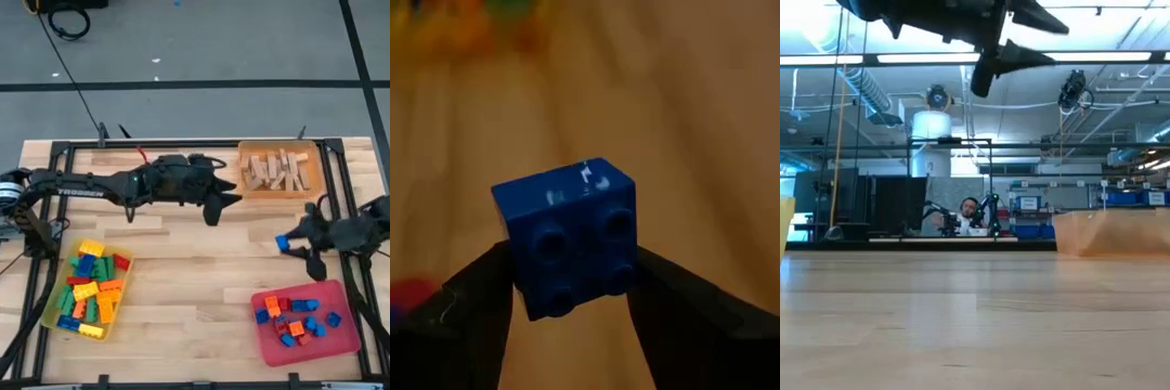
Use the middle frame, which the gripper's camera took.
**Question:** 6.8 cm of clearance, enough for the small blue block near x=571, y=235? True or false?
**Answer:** true

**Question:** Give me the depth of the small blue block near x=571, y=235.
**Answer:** Roughly 8.8 cm.

